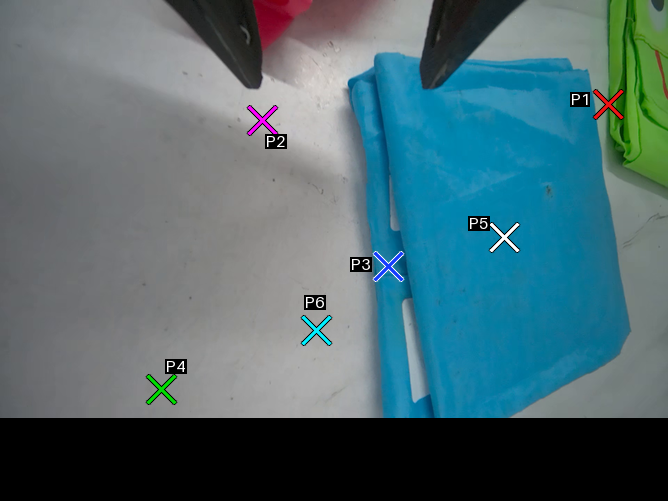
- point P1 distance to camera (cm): 25.1
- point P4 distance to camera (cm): 10.9
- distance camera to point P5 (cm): 15.6
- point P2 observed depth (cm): 12.9
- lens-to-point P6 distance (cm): 13.3
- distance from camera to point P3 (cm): 13.9
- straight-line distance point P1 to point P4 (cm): 43.8
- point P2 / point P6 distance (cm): 11.4
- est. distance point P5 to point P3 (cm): 8.4
